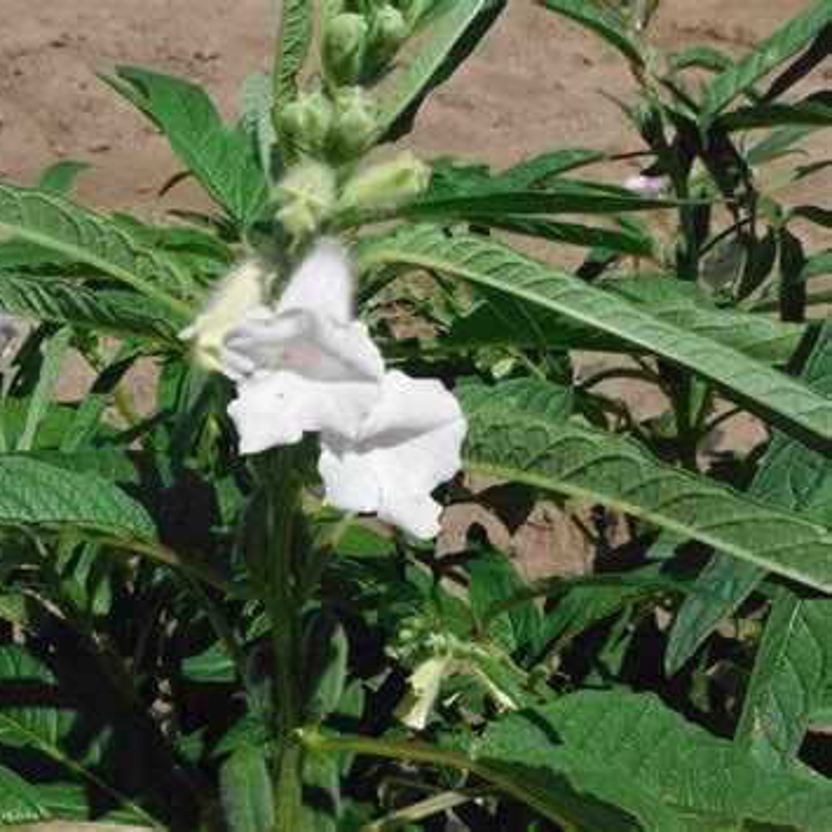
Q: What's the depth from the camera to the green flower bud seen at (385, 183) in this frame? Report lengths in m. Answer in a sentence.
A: Looking through the camera, the green flower bud seen at (385, 183) is about 0.362 metres away.
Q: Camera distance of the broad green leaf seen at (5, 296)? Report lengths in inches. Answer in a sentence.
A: In this image, the depth of the broad green leaf seen at (5, 296) is roughly 14.5 inches.
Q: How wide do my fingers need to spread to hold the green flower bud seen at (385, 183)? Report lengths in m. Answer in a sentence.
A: Measured across, the green flower bud seen at (385, 183) comes to 0.006 metres.
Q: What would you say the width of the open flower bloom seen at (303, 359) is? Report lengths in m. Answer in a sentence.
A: The open flower bloom seen at (303, 359) has a width of 0.023 metres.
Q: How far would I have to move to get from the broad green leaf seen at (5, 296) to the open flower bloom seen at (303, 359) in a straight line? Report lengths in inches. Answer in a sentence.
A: The distance separating the broad green leaf seen at (5, 296) and the open flower bloom seen at (303, 359) is roughly 1.9 inches.
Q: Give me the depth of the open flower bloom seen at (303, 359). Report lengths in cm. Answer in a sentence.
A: The camera is separated from the open flower bloom seen at (303, 359) by 35.2 centimetres.
